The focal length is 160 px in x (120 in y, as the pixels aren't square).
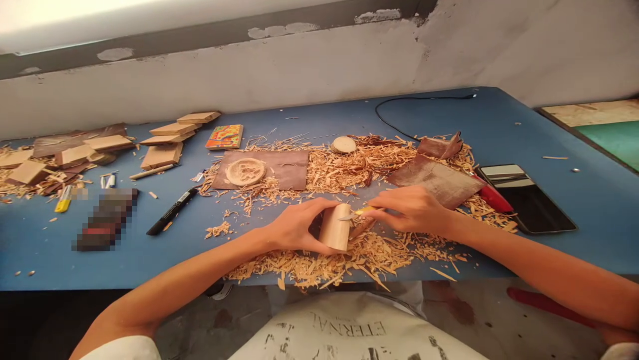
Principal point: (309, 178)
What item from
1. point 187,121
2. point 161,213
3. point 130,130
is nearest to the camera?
point 161,213

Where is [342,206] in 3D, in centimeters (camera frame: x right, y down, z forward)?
(5.1, 5.7, 24.2)

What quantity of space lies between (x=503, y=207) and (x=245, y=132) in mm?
616

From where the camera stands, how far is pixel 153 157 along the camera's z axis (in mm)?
417

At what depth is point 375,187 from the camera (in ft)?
1.09

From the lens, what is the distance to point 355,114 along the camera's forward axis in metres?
0.46

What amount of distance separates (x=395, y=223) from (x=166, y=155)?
0.56m

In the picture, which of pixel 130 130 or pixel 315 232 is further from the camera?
pixel 130 130

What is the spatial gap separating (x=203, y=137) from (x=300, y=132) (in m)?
0.29

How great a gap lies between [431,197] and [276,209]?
10.50 inches

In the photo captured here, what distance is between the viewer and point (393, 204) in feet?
0.72

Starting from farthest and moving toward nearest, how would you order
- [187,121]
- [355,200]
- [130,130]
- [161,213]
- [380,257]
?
[130,130], [187,121], [161,213], [355,200], [380,257]

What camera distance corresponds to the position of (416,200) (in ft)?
0.69

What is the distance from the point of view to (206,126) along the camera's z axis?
1.667ft

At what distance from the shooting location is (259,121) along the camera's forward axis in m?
0.50

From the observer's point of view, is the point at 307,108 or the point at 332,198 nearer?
the point at 332,198

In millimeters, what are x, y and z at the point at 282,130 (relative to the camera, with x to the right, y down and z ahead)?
(-80, -185, 457)

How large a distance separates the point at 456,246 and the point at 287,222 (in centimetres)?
28.6

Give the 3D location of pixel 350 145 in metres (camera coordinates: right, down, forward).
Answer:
(0.097, -0.105, 0.379)

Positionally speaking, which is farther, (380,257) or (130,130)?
(130,130)

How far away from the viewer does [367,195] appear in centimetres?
32.4

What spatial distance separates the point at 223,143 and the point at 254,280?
1.366ft

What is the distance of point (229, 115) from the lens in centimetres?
54.1
